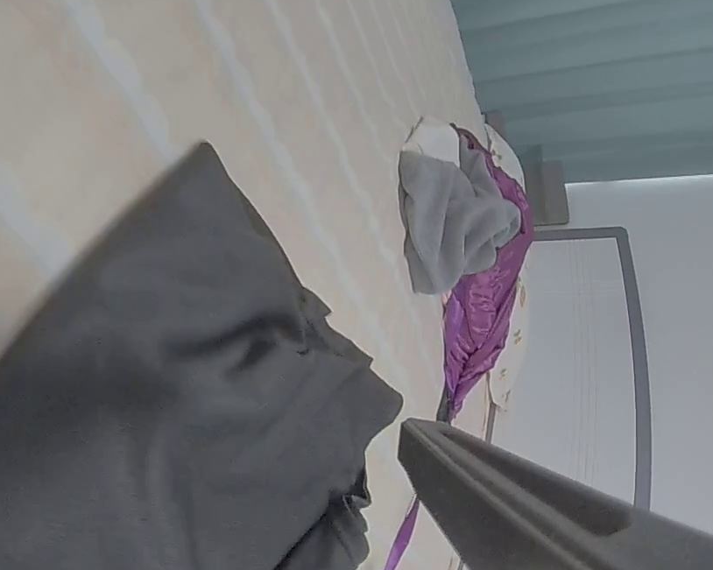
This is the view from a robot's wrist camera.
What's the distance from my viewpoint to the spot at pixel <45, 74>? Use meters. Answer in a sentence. It's about 0.12 meters away.
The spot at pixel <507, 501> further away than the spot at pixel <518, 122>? No
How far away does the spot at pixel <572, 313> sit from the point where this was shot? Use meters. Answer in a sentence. I'd say 1.47 meters.
